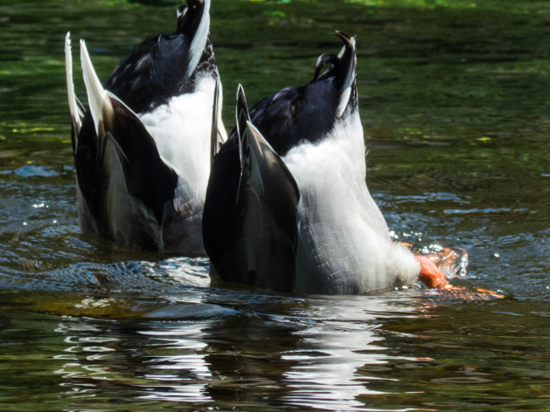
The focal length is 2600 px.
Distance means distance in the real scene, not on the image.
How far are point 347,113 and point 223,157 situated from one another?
0.43m

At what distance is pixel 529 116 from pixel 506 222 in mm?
3663

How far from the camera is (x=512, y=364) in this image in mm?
6983

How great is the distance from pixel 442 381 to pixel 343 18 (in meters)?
13.5

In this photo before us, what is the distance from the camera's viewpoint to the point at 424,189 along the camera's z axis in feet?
38.6

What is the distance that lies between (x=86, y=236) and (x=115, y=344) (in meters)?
2.89

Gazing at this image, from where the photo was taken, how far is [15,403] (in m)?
6.07

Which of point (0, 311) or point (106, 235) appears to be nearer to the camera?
point (0, 311)

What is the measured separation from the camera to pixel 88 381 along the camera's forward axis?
21.0 feet

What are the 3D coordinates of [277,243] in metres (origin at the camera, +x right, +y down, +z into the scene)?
(0.01, 0.12, 8.45)

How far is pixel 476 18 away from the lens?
2009 centimetres

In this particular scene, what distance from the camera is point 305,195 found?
8.22m

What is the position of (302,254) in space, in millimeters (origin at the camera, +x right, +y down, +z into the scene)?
(91, 157, 8433)

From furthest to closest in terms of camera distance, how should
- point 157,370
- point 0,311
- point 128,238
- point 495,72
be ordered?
1. point 495,72
2. point 128,238
3. point 0,311
4. point 157,370

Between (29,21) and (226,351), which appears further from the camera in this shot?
(29,21)

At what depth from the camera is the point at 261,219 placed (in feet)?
27.2

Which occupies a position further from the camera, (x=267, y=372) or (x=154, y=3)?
(x=154, y=3)

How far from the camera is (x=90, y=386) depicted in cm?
633

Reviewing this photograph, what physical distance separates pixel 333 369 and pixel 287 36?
12.0 metres

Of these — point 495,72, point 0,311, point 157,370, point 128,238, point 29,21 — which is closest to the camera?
point 157,370

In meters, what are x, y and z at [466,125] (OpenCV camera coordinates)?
(1.03, -0.44, 14.04)

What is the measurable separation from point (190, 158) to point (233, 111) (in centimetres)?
552

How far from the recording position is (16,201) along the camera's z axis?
1123 cm
